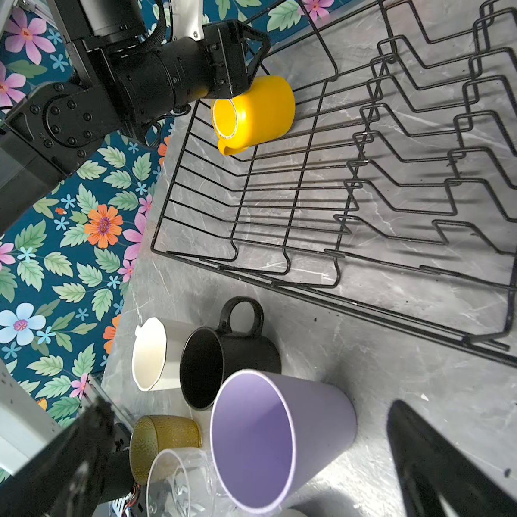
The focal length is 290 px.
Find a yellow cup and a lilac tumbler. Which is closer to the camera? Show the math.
Yellow cup: pixel (251, 117), depth: about 36.7 cm
Lilac tumbler: pixel (294, 447), depth: about 19.1 cm
Comparison: 19.1 < 36.7
Answer: lilac tumbler
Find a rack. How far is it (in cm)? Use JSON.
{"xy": [438, 209], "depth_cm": 28.1}
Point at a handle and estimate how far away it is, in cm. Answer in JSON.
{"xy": [234, 300], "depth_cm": 34.7}
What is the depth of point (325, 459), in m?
0.23
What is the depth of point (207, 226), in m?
0.55
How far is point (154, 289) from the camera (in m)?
0.62
